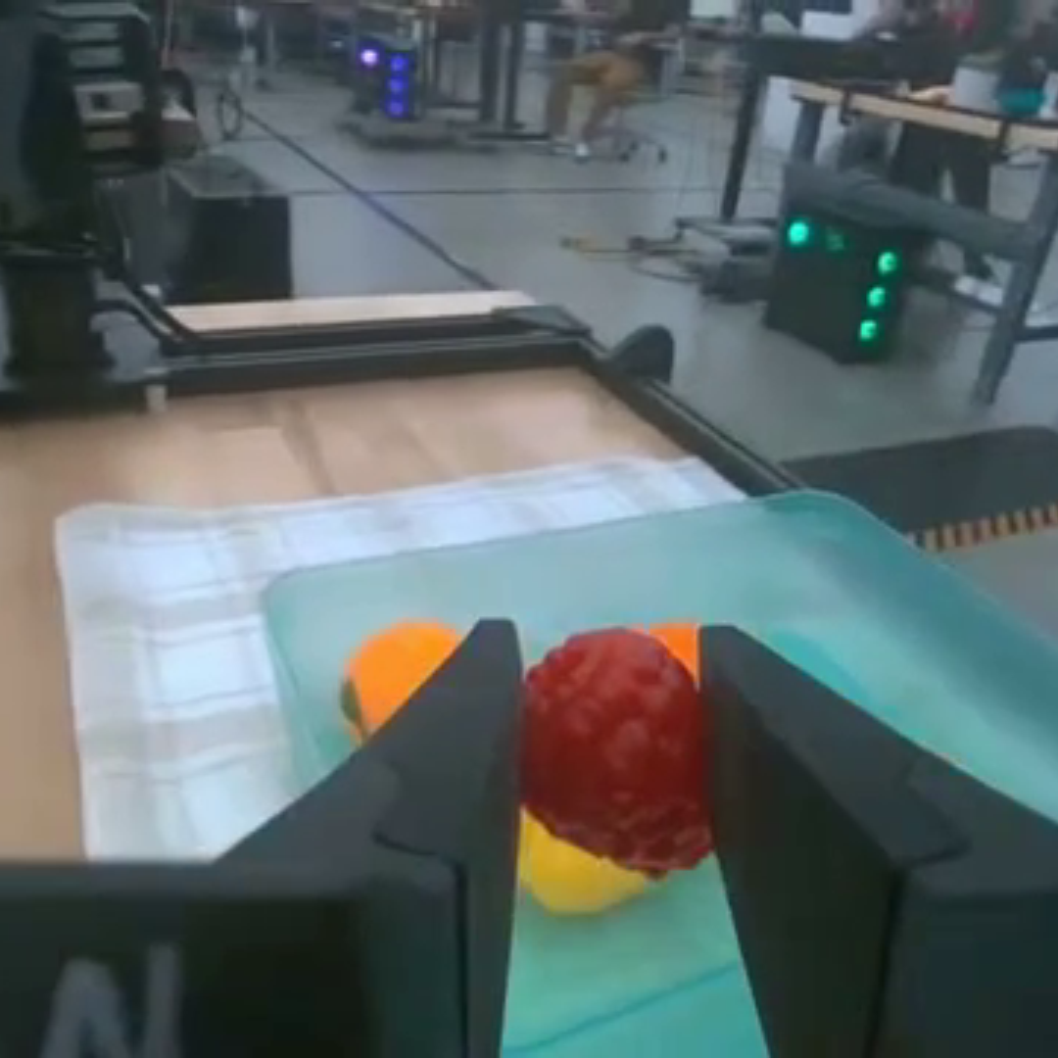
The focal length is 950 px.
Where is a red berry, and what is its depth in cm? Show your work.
Pixel: (615, 715)
Opposite edges: (609, 630), (617, 862)
Apparent span = sqrt((617 - 609)**2 + (862 - 630)**2) = 232 px
True span ~ 2.5 cm
Distance from the camera = focal length * true span / apparent span = 950 * 2.5 / 232 = 10.2 cm
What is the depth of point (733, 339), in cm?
355.2
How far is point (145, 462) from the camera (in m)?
0.541
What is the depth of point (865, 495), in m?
2.508
